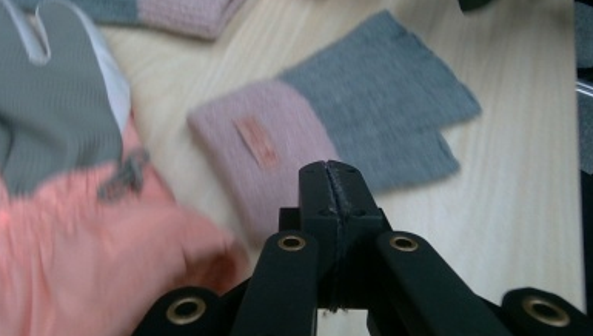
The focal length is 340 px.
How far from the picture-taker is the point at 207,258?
0.365ft

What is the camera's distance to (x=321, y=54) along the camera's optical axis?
205 millimetres

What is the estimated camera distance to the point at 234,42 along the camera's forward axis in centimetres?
21.3

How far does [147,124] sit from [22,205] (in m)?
0.08

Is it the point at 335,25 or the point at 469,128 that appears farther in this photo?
the point at 335,25

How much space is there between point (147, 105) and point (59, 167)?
0.233 feet

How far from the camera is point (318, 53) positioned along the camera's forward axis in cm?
20.9

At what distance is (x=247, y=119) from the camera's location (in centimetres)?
16.7

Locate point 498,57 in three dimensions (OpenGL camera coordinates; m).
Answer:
(0.139, 0.076, -0.229)

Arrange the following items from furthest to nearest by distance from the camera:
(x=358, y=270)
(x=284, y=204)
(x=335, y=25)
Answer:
(x=335, y=25) → (x=284, y=204) → (x=358, y=270)

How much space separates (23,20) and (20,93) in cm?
6.3

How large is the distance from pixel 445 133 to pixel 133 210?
168mm

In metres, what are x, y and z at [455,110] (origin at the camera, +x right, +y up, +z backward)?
(0.093, 0.034, -0.195)

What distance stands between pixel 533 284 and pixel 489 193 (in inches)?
1.88

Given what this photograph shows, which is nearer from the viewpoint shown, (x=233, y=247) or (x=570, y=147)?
(x=233, y=247)

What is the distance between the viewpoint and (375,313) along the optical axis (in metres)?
0.07

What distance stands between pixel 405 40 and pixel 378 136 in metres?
0.09

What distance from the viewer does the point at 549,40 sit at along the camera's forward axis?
0.24m

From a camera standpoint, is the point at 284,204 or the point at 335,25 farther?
the point at 335,25

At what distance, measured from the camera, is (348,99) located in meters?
0.18

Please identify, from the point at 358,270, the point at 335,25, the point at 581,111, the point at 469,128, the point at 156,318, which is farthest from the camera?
the point at 581,111

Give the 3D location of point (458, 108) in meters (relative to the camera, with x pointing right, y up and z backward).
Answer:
(0.095, 0.035, -0.196)

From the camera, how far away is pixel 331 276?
7.8 cm
